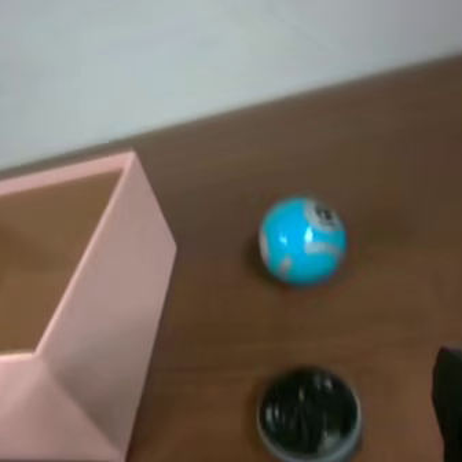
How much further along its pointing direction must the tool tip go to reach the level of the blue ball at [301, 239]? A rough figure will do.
about 19 cm

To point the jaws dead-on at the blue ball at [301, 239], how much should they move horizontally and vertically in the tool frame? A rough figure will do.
right by 7 cm, down by 7 cm

